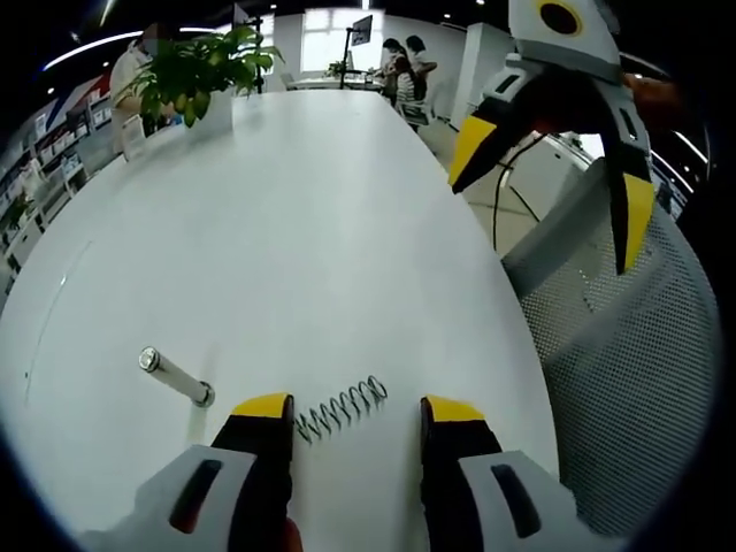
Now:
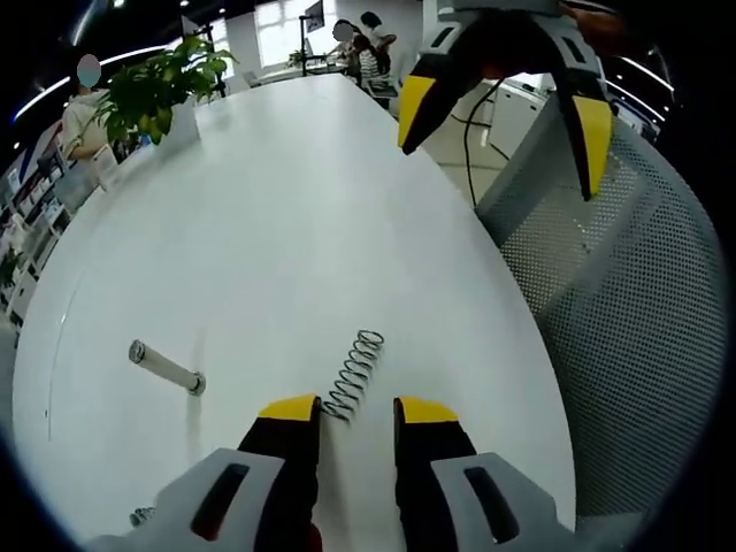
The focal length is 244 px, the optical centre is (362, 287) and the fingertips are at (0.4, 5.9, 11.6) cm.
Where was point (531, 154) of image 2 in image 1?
[568, 215]
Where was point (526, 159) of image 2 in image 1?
[561, 218]
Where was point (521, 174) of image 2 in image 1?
[555, 232]
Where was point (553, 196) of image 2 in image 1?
[578, 256]
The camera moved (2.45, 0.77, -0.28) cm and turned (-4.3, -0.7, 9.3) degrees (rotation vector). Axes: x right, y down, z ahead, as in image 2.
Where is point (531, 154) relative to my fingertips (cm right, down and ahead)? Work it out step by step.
Same point in image 1: (568, 215)
Lens distortion: too large to triangulate
Estimated depth ≈ 15.2 cm
Right of the camera ≈ 15.0 cm
Down from the camera ≈ -11.7 cm
Offset = (right, down, depth) − fingertips = (15.0, -11.7, 15.2) − (0.4, 5.9, 11.6) = (14.6, -17.6, 3.6) cm
Between the fingers? no
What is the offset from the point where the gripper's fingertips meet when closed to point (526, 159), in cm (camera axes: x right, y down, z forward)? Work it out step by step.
Same point in image 1: (561, 218)
Lens distortion: too large to triangulate
Estimated depth ≈ 15.8 cm
Right of the camera ≈ 14.6 cm
Down from the camera ≈ -11.4 cm
Offset = (right, down, depth) − fingertips = (14.6, -11.4, 15.8) − (0.4, 5.9, 11.6) = (14.2, -17.3, 4.2) cm
Between the fingers? no
